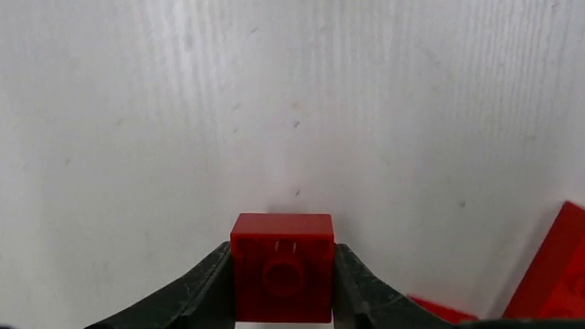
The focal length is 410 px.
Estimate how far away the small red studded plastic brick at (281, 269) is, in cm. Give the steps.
Actual size ~ 3.6 cm
Endpoints: (281, 322), (282, 214)
Apparent size = sqrt((282 - 281)**2 + (322 - 214)**2) = 108 px
Depth = focal length * actual size / apparent size = 410 * 3.6 / 108 = 13.7 cm
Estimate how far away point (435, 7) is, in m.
0.139
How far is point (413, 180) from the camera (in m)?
0.157
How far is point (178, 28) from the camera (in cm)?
14.5
